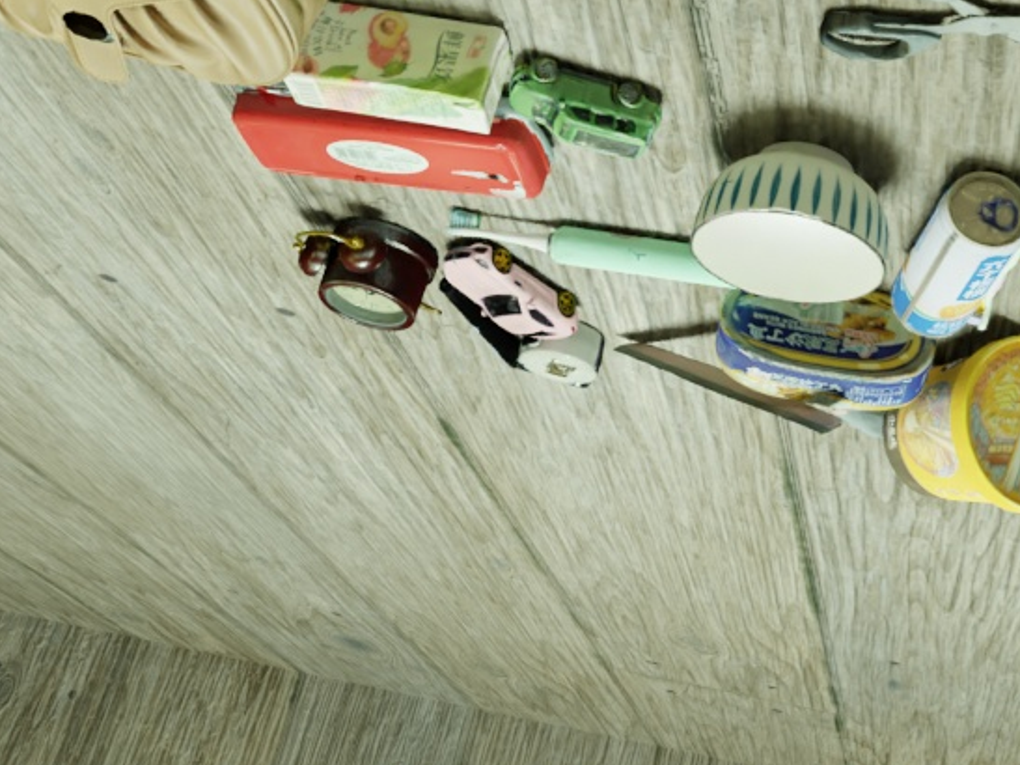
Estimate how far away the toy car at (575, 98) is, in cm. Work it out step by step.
Opposite edges: (507, 86), (657, 128)
Real span ~ 9.0 cm
Apparent span = sqrt((657 - 507)**2 + (128 - 86)**2) = 156 px
Focal length ~ 1710 px
Distance from the camera = focal length * real span / apparent span = 1710 * 9.0 / 156 = 98.7 cm
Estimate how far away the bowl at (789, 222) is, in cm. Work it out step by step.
Opposite edges: (690, 237), (889, 238)
Real span ~ 11.8 cm
Apparent span = sqrt((889 - 690)**2 + (238 - 237)**2) = 199 px
Distance from the camera = focal length * real span / apparent span = 1710 * 11.8 / 199 = 101.4 cm
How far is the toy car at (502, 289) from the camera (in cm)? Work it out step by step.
Opposite edges: (446, 246), (574, 333)
Real span ~ 11.5 cm
Apparent span = sqrt((574 - 446)**2 + (333 - 246)**2) = 155 px
Distance from the camera = focal length * real span / apparent span = 1710 * 11.5 / 155 = 126.9 cm
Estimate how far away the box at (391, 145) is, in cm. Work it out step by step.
Opposite edges: (234, 127), (551, 163)
Real span ~ 20.0 cm
Apparent span = sqrt((551 - 234)**2 + (163 - 127)**2) = 319 px
Distance from the camera = focal length * real span / apparent span = 1710 * 20.0 / 319 = 107.2 cm
